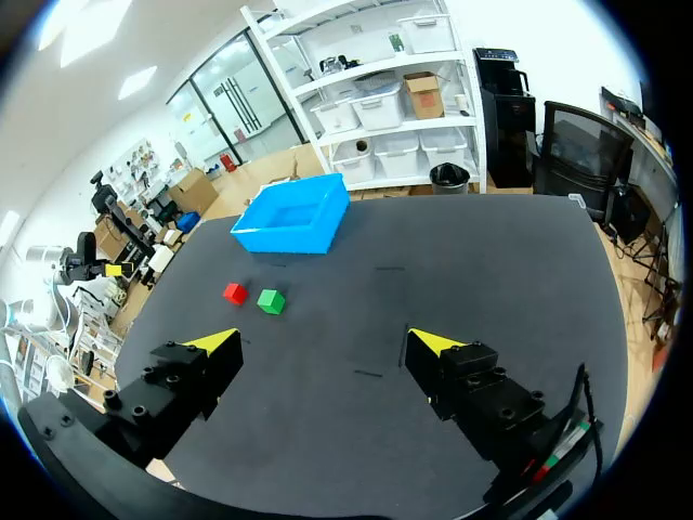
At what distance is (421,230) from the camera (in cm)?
36.7

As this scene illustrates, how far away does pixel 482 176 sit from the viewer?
1.213 meters

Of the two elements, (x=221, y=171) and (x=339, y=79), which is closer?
(x=339, y=79)

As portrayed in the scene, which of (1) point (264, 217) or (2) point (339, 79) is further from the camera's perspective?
(2) point (339, 79)

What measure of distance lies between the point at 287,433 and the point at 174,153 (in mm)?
5269

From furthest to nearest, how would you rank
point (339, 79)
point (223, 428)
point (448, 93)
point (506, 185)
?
1. point (506, 185)
2. point (448, 93)
3. point (339, 79)
4. point (223, 428)

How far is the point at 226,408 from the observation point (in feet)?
0.874

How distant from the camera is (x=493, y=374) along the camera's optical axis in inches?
2.48

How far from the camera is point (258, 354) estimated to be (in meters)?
0.321

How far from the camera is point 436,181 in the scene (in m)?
1.262

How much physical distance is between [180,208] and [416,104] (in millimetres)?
3716

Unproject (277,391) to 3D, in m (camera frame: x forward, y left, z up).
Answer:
(0.267, 0.077, -0.191)

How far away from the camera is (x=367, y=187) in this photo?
64.10 inches

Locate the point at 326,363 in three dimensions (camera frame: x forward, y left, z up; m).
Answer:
(0.276, 0.010, -0.145)

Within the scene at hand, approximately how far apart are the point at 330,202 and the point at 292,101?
1291 millimetres

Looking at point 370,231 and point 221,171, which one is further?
point 221,171

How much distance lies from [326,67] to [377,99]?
43.1 cm

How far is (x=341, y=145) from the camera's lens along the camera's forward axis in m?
1.640

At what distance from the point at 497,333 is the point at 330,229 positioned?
1.067 ft

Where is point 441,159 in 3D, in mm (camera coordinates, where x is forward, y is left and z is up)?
(1272, -690, 600)

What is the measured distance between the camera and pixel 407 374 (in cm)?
22.8

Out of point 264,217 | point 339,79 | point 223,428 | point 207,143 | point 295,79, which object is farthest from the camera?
point 207,143

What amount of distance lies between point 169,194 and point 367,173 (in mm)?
3309
